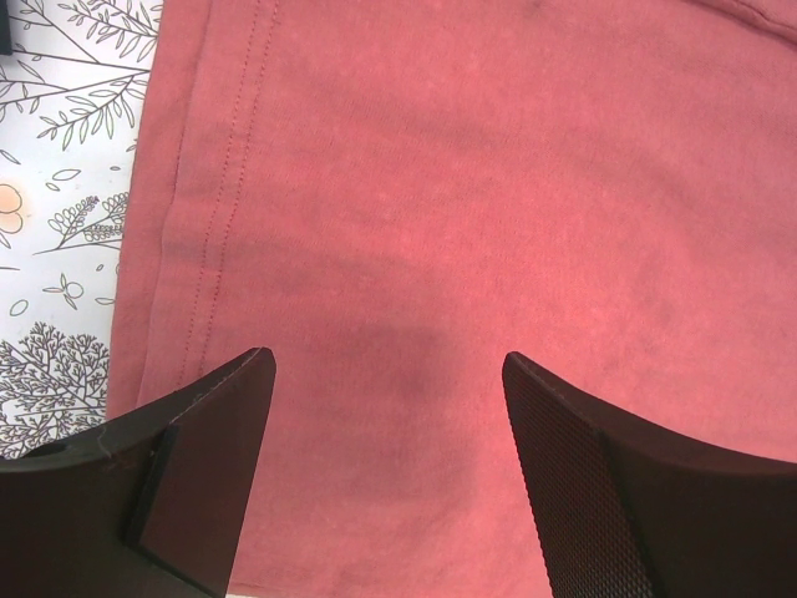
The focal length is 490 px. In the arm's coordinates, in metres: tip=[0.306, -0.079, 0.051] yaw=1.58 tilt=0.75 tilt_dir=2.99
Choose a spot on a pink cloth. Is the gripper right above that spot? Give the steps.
Pink cloth: pixel (407, 192)
Going straight down, the gripper lands at: (372, 340)
Gap right in the image ≈ 0.012 m
Gap up in the image ≈ 0.054 m
Image right, in the arm's axes = (cos(yaw), sin(yaw)) = (cos(1.58), sin(1.58)) = (-0.009, 1.000)
Image up, in the arm's axes = (-sin(yaw), cos(yaw)) = (-1.000, -0.009)
Move = gap right * image right + gap up * image up = 0.012 * (-0.009, 1.000) + 0.054 * (-1.000, -0.009) = (-0.054, 0.012) m
Target = tip + move = (0.306, -0.079) + (-0.054, 0.012) = (0.252, -0.067) m
Length of the move = sqrt((-0.054)^2 + 0.012^2) = 0.055 m
Lined up (within 0.02 m)? 0.055 >= 0.02, so no
